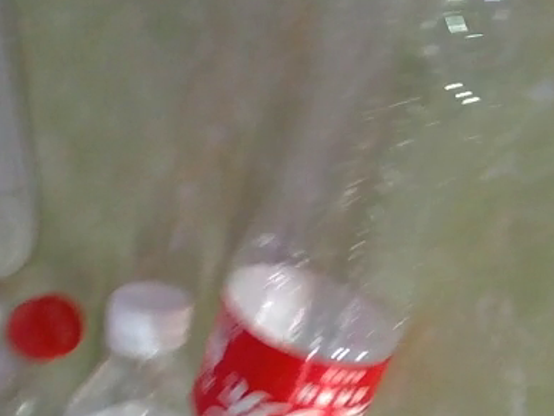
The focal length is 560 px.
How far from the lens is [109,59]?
10.65 inches

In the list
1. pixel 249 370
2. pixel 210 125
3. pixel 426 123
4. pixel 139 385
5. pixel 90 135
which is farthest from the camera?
pixel 90 135

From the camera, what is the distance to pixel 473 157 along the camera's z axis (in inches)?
7.41

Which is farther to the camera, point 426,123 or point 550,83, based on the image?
point 426,123

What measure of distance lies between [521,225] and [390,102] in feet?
0.210

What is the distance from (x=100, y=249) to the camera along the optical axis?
0.289 metres

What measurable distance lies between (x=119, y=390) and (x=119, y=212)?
8.9cm

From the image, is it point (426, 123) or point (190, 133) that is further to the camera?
point (190, 133)

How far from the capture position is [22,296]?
12.84 inches

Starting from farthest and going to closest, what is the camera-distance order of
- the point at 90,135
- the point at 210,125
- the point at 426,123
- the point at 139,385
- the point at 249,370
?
the point at 90,135
the point at 210,125
the point at 139,385
the point at 426,123
the point at 249,370

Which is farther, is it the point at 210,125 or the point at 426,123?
the point at 210,125

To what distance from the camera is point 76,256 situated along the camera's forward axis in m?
0.299

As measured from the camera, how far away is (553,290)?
17.8cm

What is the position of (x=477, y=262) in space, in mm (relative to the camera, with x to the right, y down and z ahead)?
(71, 19, 191)

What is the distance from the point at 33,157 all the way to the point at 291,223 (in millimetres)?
156

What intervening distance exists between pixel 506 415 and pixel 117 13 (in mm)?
237

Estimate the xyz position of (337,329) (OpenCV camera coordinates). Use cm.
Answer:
(1.9, 3.7, 16.9)

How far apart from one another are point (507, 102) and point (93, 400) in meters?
0.196

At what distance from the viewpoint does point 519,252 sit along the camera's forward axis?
0.183 metres

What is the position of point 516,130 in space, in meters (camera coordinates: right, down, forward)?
(0.080, -0.026, 0.180)

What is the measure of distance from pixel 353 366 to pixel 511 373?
0.212ft

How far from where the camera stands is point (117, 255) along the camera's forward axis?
0.283 metres

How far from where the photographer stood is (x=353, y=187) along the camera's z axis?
213 millimetres
